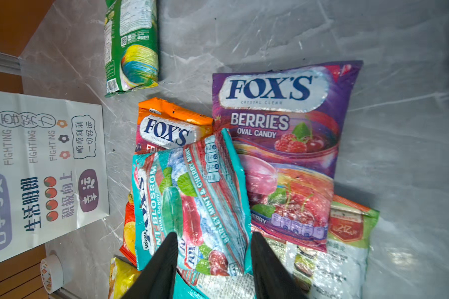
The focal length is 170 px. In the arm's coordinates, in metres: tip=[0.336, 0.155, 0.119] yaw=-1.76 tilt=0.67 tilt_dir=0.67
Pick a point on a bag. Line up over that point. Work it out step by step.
Bag: at (281, 111)
Where the gripper would land: (248, 202)
Offset right in the picture ≈ 0.025 m
Offset up in the picture ≈ 0.074 m
Picture right, in the arm's axes = (cos(yaw), sin(yaw)) = (cos(-1.76), sin(-1.76)) = (-0.188, -0.982)
Picture up, in the arm's axes = (-sin(yaw), cos(yaw)) = (0.982, -0.188)
Move = offset right · picture right + offset up · picture up = 0.025 · (-0.188, -0.982) + 0.074 · (0.982, -0.188) = (0.068, -0.038) m
Goal = tip + move = (0.336, 0.155) + (0.068, -0.038) = (0.404, 0.117) m
Distance to move = √(0.068² + (-0.038)²) = 0.078 m
Lined up before moving (within 0.02 m)? 0.078 ≥ 0.02, so no
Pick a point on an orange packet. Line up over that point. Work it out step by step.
Orange packet: at (171, 126)
Where the gripper would land: (248, 202)
Offset right in the picture ≈ -0.110 m
Offset up in the picture ≈ 0.066 m
Picture right, in the arm's axes = (cos(yaw), sin(yaw)) = (cos(-1.76), sin(-1.76)) = (-0.188, -0.982)
Picture up, in the arm's axes = (-sin(yaw), cos(yaw)) = (0.982, -0.188)
Move = offset right · picture right + offset up · picture up = -0.110 · (-0.188, -0.982) + 0.066 · (0.982, -0.188) = (0.085, 0.096) m
Goal = tip + move = (0.336, 0.155) + (0.085, 0.096) = (0.421, 0.251) m
Distance to move = √(0.085² + 0.096²) = 0.128 m
Lined up before moving (within 0.02 m)? 0.128 ≥ 0.02, so no
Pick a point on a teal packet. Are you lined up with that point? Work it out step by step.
Teal packet: at (190, 194)
Where the gripper would land: (248, 202)
Offset right in the picture ≈ -0.051 m
Offset up in the picture ≈ 0.002 m
Picture right, in the arm's axes = (cos(yaw), sin(yaw)) = (cos(-1.76), sin(-1.76)) = (-0.188, -0.982)
Picture up, in the arm's axes = (-sin(yaw), cos(yaw)) = (0.982, -0.188)
Move = offset right · picture right + offset up · picture up = -0.051 · (-0.188, -0.982) + 0.002 · (0.982, -0.188) = (0.012, 0.050) m
Goal = tip + move = (0.336, 0.155) + (0.012, 0.050) = (0.348, 0.205) m
Distance to move = √(0.012² + 0.050²) = 0.051 m
Lined up (within 0.02 m)? 0.051 ≥ 0.02, so no
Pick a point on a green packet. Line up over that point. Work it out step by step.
Green packet: at (132, 66)
Where the gripper would land: (248, 202)
Offset right in the picture ≈ -0.175 m
Offset up in the picture ≈ 0.147 m
Picture right, in the arm's axes = (cos(yaw), sin(yaw)) = (cos(-1.76), sin(-1.76)) = (-0.188, -0.982)
Picture up, in the arm's axes = (-sin(yaw), cos(yaw)) = (0.982, -0.188)
Move = offset right · picture right + offset up · picture up = -0.175 · (-0.188, -0.982) + 0.147 · (0.982, -0.188) = (0.177, 0.144) m
Goal = tip + move = (0.336, 0.155) + (0.177, 0.144) = (0.513, 0.299) m
Distance to move = √(0.177² + 0.144²) = 0.228 m
Lined up before moving (within 0.02 m)? 0.228 ≥ 0.02, so no
